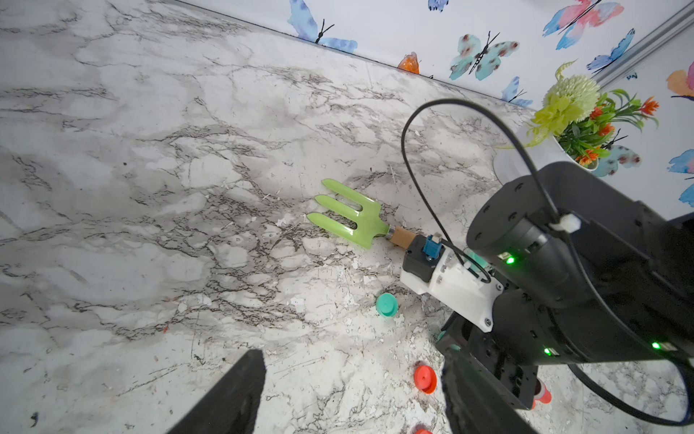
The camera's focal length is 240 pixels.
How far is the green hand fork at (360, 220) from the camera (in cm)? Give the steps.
Physical size ~ 10.6 cm
Opposite edges: (315, 197), (387, 234)
Size in pixels = sqrt((387 - 315)**2 + (234 - 197)**2) = 81 px
Distance = focal length * physical size / size in pixels = 240 * 10.6 / 81 = 31.4 cm
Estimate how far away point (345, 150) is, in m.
0.361
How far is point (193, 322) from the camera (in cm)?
22.4
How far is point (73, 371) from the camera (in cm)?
18.6
